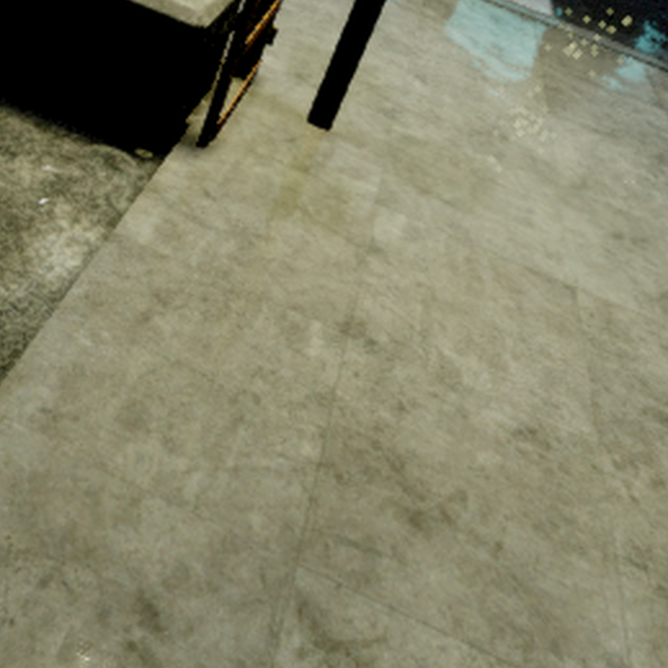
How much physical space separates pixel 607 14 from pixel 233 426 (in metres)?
10.1

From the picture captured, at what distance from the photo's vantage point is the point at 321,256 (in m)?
4.46

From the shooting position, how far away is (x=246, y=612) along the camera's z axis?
295cm

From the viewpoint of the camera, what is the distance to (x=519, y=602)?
11.3 feet

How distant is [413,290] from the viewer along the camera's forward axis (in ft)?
15.0

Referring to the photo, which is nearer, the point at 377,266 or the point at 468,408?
the point at 468,408

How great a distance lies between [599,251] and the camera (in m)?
5.62

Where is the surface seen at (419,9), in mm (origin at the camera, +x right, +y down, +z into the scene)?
(864, -3262, 7979)

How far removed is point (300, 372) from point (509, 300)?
156cm

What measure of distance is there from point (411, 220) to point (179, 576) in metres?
2.77

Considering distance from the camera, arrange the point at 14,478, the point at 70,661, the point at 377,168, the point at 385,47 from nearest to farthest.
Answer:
the point at 70,661 < the point at 14,478 < the point at 377,168 < the point at 385,47

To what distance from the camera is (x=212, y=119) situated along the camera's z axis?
15.2 ft

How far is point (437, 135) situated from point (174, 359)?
3.25m

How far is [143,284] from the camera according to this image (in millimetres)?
3790

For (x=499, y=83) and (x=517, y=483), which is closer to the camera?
(x=517, y=483)

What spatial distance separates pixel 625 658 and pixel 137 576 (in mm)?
1798

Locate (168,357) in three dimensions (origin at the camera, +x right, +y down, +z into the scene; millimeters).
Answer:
(-712, 82, 3557)

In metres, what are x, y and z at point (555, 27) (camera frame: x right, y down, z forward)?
(2.44, -3.41, 9.01)

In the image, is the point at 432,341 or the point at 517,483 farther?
the point at 432,341

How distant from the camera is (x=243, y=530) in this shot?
3152 millimetres

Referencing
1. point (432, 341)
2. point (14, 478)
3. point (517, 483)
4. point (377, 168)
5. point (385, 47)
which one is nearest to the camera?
point (14, 478)

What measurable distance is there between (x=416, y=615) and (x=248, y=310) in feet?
4.75

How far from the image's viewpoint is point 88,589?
2.77 meters
